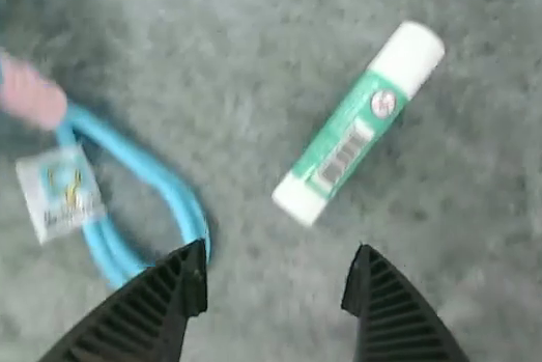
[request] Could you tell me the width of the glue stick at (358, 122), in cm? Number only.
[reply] 2.0
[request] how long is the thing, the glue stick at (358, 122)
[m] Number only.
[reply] 0.090
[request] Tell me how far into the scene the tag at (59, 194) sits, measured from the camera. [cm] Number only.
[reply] 19.3
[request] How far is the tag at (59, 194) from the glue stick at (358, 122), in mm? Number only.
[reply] 124
